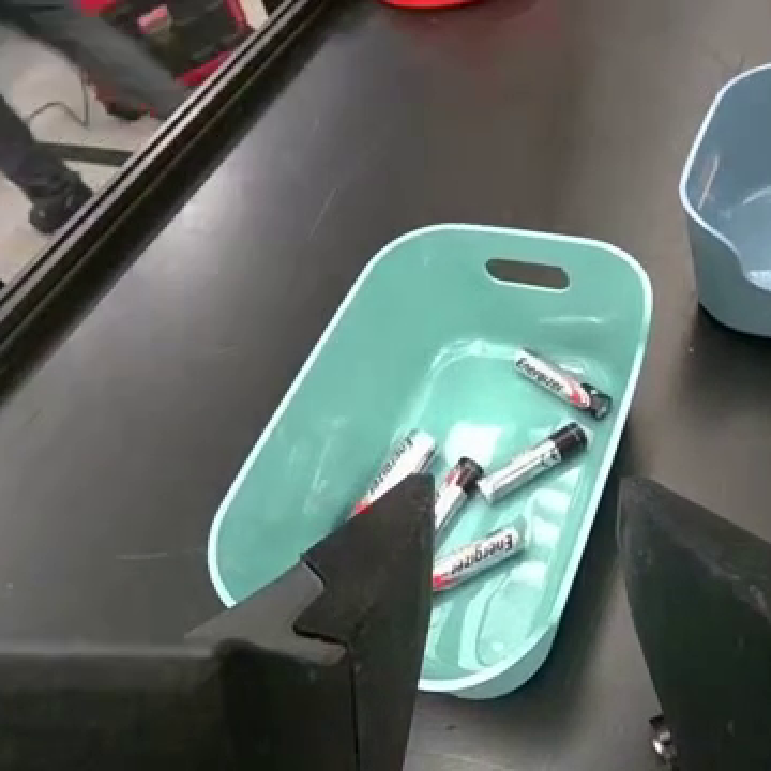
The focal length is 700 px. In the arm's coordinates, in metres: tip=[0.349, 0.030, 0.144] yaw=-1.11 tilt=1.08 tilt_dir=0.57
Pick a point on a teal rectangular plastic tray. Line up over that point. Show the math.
Teal rectangular plastic tray: at (288, 504)
Going straight down, the gripper lands at: (585, 737)
Offset right in the picture ≈ -0.087 m
Offset up in the picture ≈ 0.065 m
Picture right, in the arm's axes = (cos(yaw), sin(yaw)) = (cos(-1.11), sin(-1.11)) = (0.445, -0.896)
Picture up, in the arm's axes = (-sin(yaw), cos(yaw)) = (0.896, 0.445)
Move = offset right × picture right + offset up × picture up = -0.087 × (0.445, -0.896) + 0.065 × (0.896, 0.445) = (0.020, 0.107) m
Goal = tip + move = (0.349, 0.030) + (0.020, 0.107) = (0.369, 0.137) m
Length of the move = √(0.020² + 0.107²) = 0.109 m
Lined up to begin with (within 0.02 m)? 0.109 ≥ 0.02, so no
